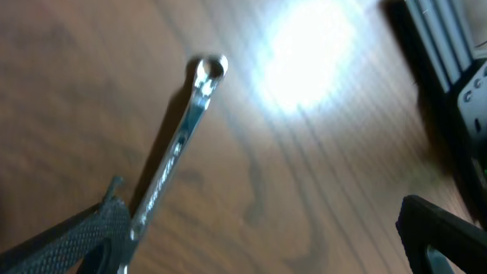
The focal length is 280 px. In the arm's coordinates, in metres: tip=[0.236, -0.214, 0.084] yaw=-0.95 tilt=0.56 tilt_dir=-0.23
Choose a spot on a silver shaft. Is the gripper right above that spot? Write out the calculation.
Silver shaft: at (213, 64)
Where the gripper would land: (198, 160)
Error right in the image ≈ 0.009 m
Error up in the image ≈ 0.060 m
Image right, in the arm's axes = (cos(yaw), sin(yaw)) = (cos(-0.95), sin(-0.95)) = (0.582, -0.813)
Image up, in the arm's axes = (-sin(yaw), cos(yaw)) = (0.813, 0.582)
Move = error right × image right + error up × image up = 0.009 × (0.582, -0.813) + 0.060 × (0.813, 0.582) = (0.054, 0.028) m
Goal = tip + move = (0.236, -0.214) + (0.054, 0.028) = (0.290, -0.186) m
Distance to move = √(0.054² + 0.028²) = 0.061 m
Lined up (within 0.02 m)? 0.061 ≥ 0.02, so no
